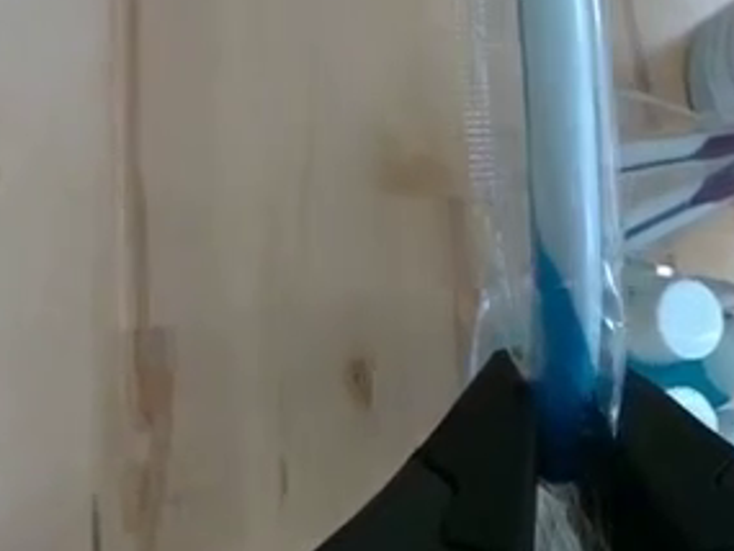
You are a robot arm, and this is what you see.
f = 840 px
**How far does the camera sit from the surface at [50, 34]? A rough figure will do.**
roughly 29 cm

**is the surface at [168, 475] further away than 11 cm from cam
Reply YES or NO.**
YES

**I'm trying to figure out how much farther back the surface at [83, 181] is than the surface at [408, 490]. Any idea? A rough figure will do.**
roughly 21 cm

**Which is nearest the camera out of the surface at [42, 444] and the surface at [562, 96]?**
the surface at [562, 96]

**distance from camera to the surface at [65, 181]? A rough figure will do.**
roughly 28 cm

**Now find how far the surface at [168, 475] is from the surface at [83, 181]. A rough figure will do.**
roughly 10 cm

